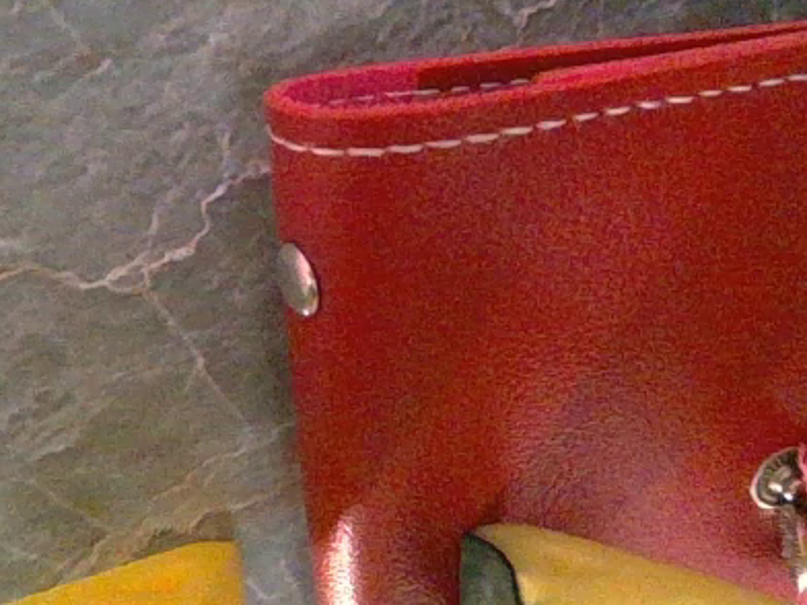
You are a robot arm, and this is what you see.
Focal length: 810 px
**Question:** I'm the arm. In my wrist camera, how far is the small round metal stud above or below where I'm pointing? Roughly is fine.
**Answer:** 4 centimeters up

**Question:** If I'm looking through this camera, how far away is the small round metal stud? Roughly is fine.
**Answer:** 7 centimeters

